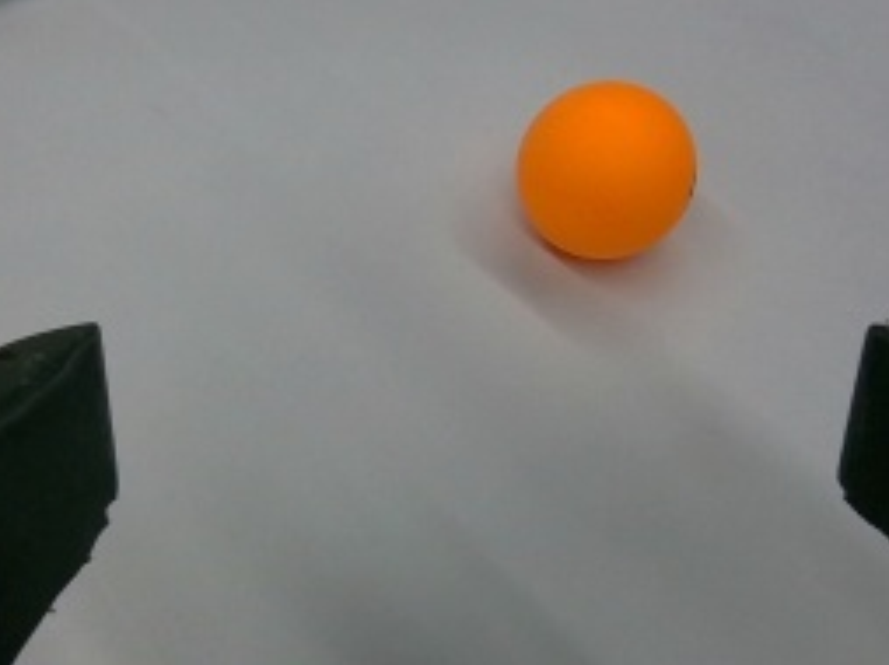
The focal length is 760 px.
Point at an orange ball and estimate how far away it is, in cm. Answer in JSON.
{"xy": [607, 169], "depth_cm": 15.8}
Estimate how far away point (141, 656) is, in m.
0.134
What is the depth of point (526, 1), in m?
0.238
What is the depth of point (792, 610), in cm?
14.0
